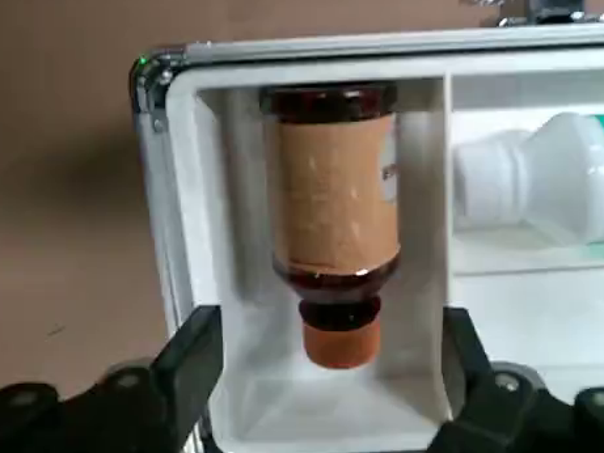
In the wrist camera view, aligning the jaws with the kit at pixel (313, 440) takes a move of 0.4 in to the left and 2.1 in down.
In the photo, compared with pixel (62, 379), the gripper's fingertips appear higher.
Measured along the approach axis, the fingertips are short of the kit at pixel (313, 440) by 0.8 in.
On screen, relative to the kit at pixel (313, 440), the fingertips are higher.
